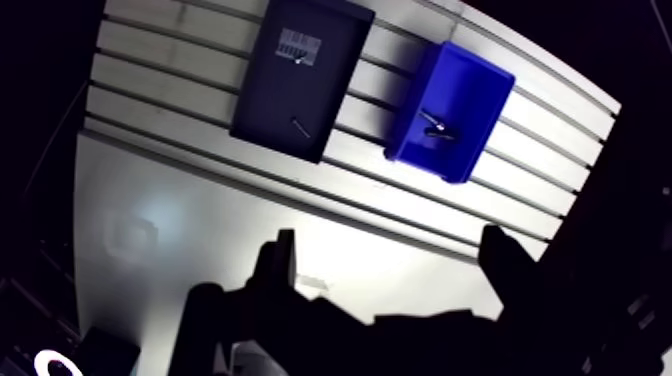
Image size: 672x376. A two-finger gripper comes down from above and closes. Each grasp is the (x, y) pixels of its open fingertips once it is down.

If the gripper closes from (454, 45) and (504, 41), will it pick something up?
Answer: No

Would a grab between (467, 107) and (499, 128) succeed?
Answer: Yes

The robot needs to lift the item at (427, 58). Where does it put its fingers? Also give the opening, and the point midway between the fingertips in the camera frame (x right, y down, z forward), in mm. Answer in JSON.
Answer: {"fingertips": [[400, 90], [437, 85]], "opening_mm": 47, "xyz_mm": [118, -126, 443]}

